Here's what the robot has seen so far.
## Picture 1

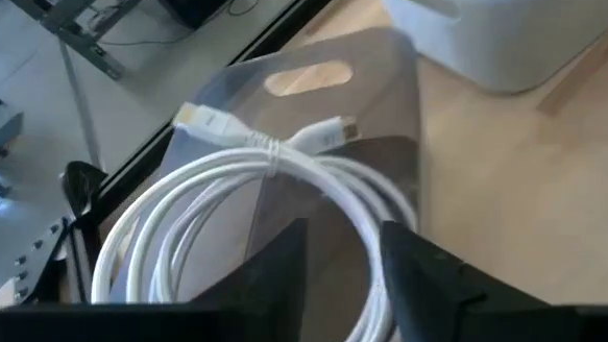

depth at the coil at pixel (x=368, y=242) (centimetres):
17.0
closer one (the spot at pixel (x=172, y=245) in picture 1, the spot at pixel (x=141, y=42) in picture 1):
spot at pixel (x=172, y=245) in picture 1
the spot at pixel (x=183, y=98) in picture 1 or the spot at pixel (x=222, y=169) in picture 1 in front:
spot at pixel (x=222, y=169) in picture 1
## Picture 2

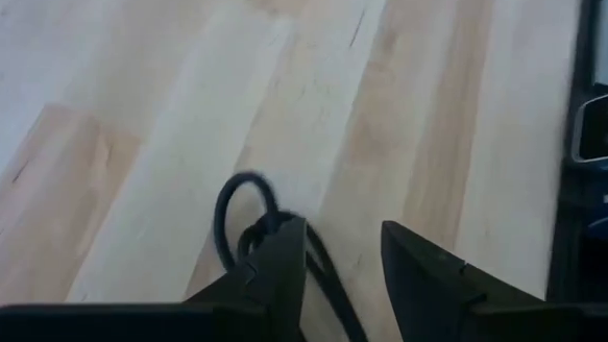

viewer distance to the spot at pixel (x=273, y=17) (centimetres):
19.1
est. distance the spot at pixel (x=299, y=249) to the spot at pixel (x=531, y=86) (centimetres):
22.6
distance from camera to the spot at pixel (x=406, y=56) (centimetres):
20.7
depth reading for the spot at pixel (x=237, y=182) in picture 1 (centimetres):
19.3
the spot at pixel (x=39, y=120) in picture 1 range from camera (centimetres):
296.5
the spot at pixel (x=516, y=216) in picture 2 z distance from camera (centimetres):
20.3
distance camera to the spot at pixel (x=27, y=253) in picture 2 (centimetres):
14.3
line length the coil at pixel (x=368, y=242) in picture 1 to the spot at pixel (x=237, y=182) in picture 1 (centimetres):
8.0
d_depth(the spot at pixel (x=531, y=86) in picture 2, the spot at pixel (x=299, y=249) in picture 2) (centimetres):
14.1
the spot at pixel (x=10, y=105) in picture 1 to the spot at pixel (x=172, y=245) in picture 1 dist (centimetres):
440.5
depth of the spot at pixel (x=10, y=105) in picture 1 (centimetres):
344.9
